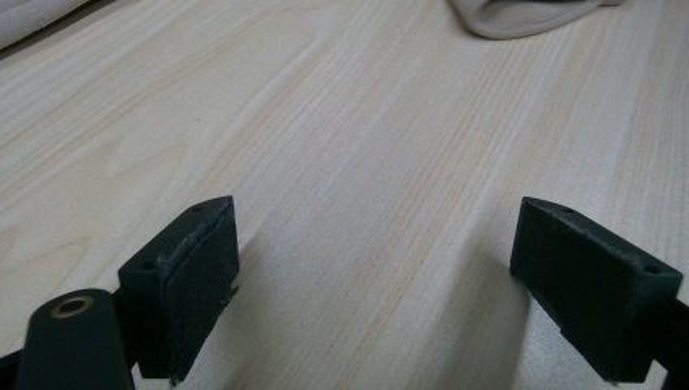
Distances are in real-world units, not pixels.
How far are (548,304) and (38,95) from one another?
0.605 feet

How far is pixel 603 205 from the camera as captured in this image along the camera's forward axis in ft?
0.375

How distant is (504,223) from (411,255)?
0.032 meters

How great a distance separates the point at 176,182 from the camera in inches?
4.63

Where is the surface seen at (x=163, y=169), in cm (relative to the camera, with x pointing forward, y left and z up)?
(12.0, 6.2, 0.9)

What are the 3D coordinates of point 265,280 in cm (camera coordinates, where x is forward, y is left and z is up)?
(10.3, 2.3, -2.5)

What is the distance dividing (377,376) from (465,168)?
71 mm

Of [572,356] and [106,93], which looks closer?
[572,356]

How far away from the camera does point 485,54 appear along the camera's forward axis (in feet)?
0.481

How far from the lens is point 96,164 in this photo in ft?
0.395

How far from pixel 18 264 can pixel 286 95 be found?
0.100 m

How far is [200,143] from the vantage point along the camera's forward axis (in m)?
0.125

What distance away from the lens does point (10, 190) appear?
0.115 meters

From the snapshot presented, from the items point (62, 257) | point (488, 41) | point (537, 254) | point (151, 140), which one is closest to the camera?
point (537, 254)

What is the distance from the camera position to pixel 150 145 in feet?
0.408

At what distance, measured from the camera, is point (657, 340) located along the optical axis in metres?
0.061
